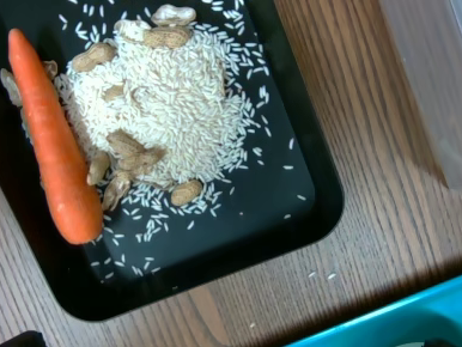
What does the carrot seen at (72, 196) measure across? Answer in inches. Roughly 1 inch
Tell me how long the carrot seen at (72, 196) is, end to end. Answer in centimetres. Roughly 13 centimetres
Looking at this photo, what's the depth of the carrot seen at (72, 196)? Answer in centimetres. Roughly 24 centimetres
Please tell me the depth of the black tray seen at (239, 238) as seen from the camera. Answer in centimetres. Roughly 27 centimetres
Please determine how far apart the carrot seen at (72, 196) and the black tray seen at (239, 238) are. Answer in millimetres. Roughly 111 millimetres
